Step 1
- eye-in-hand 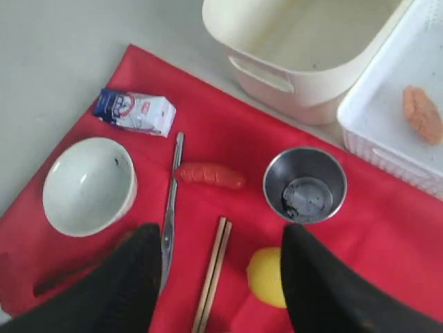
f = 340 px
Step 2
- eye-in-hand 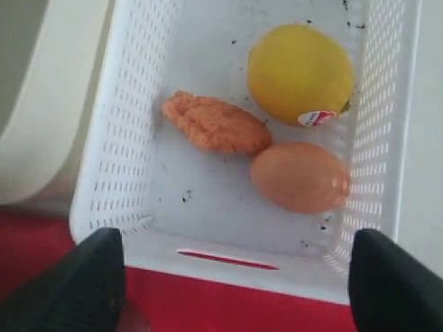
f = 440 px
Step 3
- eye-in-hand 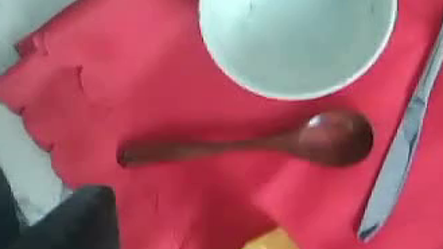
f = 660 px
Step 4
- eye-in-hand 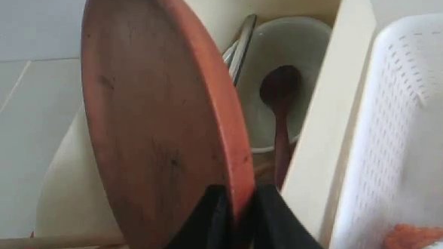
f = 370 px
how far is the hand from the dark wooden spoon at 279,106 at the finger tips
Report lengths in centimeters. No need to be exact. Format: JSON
{"estimate_cm": 19}
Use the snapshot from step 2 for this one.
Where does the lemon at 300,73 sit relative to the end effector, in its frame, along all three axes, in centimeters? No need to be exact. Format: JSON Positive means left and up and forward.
{"left_cm": -4, "up_cm": 2, "forward_cm": 14}
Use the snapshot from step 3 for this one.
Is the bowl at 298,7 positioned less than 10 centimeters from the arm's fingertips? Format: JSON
{"estimate": false}
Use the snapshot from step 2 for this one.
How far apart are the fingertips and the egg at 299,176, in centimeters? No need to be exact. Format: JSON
{"estimate_cm": 14}
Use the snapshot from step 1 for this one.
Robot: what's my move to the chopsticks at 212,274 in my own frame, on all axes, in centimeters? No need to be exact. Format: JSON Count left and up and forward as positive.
{"left_cm": 1, "up_cm": -20, "forward_cm": 22}
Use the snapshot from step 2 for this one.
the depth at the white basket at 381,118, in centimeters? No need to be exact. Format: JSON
{"estimate_cm": 23}
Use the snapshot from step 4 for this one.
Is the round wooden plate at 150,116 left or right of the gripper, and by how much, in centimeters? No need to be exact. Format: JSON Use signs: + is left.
{"left_cm": 4}
